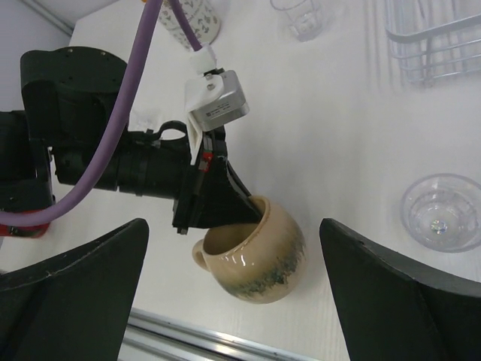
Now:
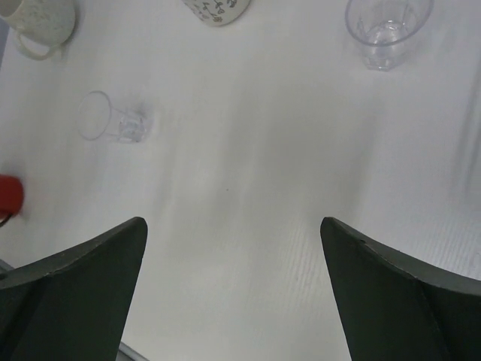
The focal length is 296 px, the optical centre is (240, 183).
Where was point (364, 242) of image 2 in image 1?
on the gripper
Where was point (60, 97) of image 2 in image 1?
hidden
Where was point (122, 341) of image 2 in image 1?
[137, 308]
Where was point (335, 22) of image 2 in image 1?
[274, 24]
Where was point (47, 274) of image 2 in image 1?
on the gripper
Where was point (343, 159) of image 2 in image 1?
[295, 98]
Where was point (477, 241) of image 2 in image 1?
[398, 115]
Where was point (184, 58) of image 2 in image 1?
[177, 76]
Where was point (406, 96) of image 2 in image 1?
[328, 48]
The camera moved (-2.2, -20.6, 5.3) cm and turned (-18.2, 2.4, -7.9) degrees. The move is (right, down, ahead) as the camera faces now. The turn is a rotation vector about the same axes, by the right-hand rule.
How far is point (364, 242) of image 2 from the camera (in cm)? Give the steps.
In image 1: it moves with the camera, so can't triangulate
Estimated depth: about 10.8 cm
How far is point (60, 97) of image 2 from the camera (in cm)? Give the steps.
In image 1: hidden, so can't triangulate
Estimated depth: about 50.9 cm
